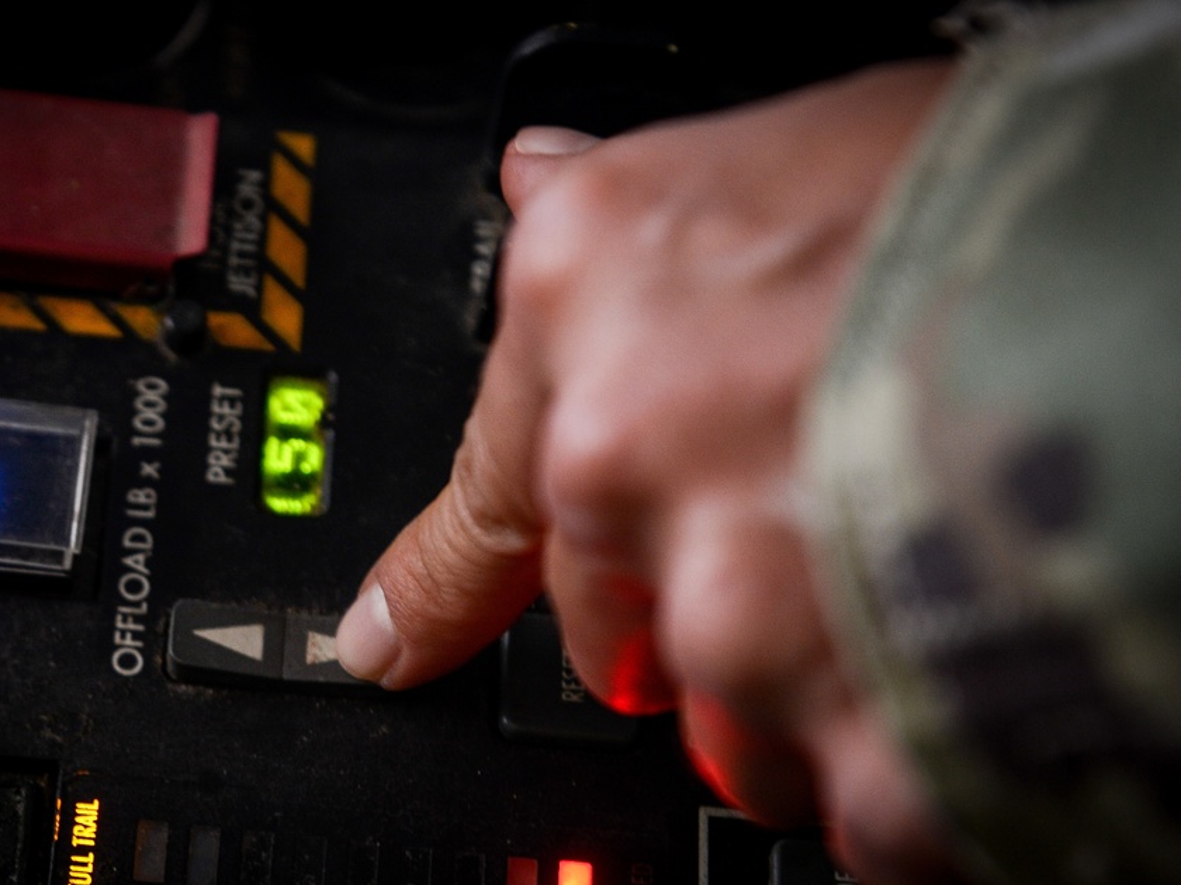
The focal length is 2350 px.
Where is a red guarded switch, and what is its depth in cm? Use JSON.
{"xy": [63, 190], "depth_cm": 30.1}
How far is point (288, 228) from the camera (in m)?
0.315
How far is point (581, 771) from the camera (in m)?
0.291
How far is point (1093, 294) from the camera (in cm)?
17.3
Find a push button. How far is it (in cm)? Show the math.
Pixel: (253, 646)
Edges: (169, 638), (363, 683)
Size in pixels = sqrt((363 - 169)^2 + (683 - 638)^2) = 199 px
Real size: about 2.4 cm
Depth = focal length * real size / size in pixels = 2350 * 2.4 / 199 = 28.3 cm
